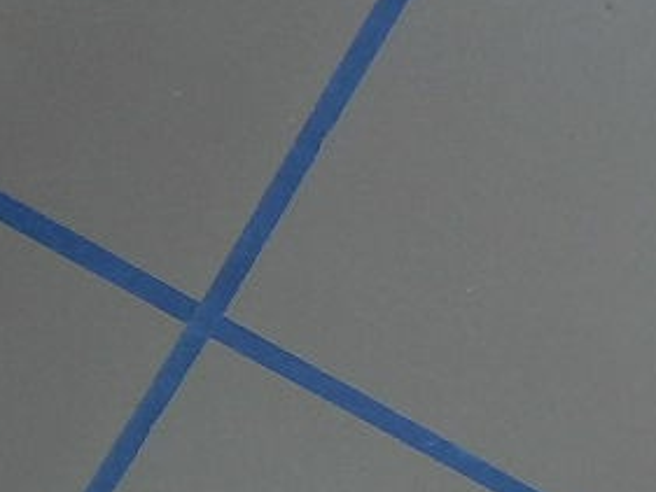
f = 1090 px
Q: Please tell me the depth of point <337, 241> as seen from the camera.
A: 42.8 cm
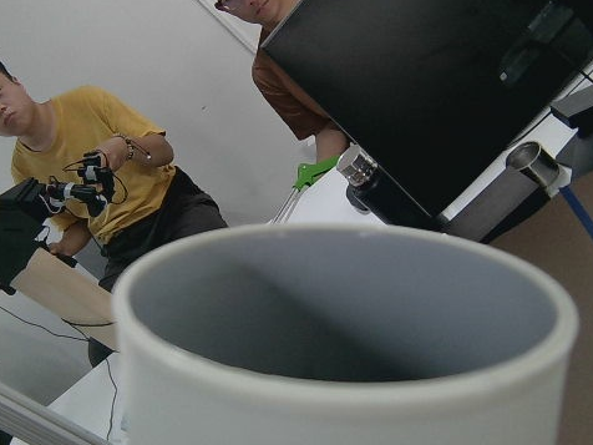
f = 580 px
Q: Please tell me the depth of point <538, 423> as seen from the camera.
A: 8.8 cm
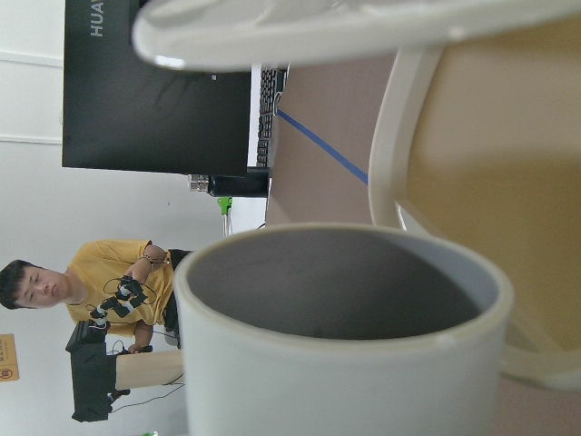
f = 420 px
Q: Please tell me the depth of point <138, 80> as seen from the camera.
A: 71.8 cm
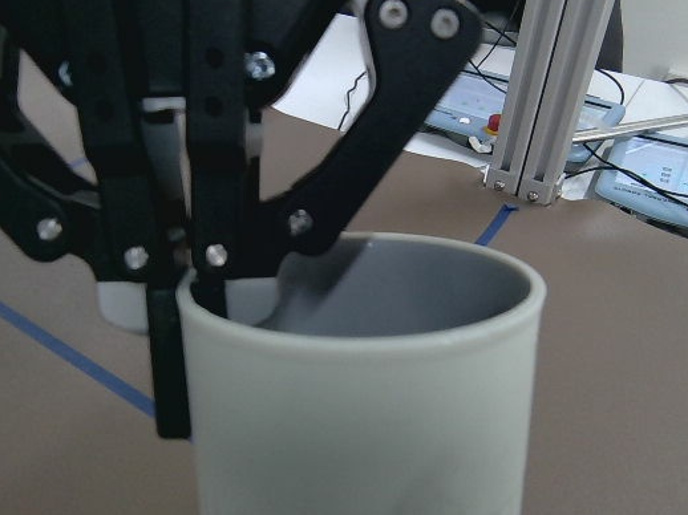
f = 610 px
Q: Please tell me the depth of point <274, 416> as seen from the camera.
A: 11.0 cm
